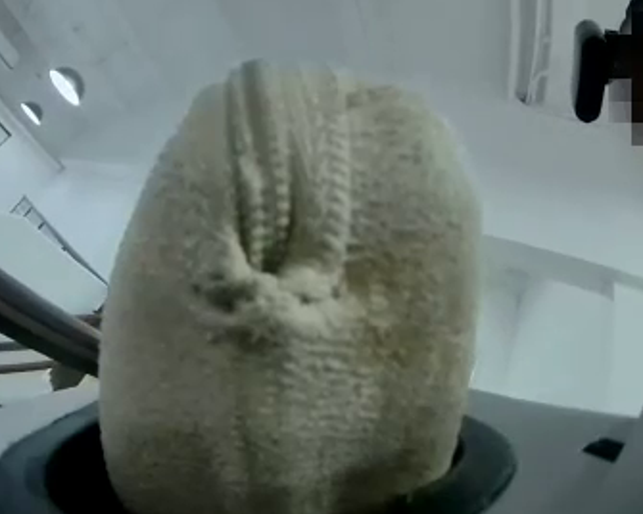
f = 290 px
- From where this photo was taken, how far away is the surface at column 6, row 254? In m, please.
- 1.02 m
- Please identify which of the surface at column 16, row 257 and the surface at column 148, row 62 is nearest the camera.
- the surface at column 16, row 257
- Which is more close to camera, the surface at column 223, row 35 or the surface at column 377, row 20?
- the surface at column 377, row 20
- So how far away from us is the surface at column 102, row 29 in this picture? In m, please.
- 2.34 m
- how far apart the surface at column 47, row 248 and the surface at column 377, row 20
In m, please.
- 2.83 m
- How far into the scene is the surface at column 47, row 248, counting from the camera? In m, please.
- 1.27 m
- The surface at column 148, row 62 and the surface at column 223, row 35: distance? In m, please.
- 1.29 m
